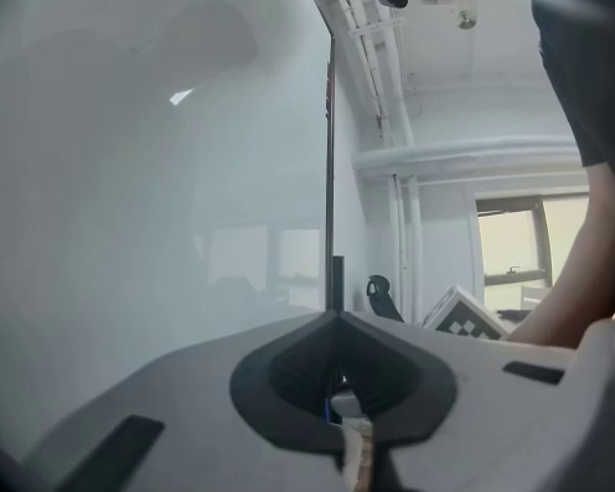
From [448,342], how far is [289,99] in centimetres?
26.4

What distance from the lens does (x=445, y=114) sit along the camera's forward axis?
4.841 feet

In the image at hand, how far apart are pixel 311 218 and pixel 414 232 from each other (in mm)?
1763

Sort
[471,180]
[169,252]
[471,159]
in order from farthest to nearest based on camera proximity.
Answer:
[471,180], [471,159], [169,252]

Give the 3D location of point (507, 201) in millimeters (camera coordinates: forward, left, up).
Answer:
(1409, -2320, 451)

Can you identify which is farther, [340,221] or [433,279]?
[433,279]

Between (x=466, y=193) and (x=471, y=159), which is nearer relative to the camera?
(x=471, y=159)

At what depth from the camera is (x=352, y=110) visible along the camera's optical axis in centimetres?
170.7

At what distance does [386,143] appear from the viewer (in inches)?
69.17

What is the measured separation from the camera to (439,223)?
5.465 feet

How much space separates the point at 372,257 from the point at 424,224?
2.190 ft

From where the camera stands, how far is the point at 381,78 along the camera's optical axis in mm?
1289

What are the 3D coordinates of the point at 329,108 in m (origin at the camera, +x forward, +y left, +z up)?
(0.293, -0.034, 0.257)

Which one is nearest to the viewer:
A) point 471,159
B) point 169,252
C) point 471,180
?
point 169,252

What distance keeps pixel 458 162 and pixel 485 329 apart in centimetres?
188.8

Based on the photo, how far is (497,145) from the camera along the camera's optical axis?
3.146 feet

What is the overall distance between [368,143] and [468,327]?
2.291 metres

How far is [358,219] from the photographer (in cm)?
174.0

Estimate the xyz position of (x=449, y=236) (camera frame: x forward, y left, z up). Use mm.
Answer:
(1607, -1461, 67)

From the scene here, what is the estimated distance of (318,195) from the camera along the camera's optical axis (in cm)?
25.3

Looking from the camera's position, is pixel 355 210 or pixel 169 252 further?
pixel 355 210

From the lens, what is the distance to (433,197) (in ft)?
5.626

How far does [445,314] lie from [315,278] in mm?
153
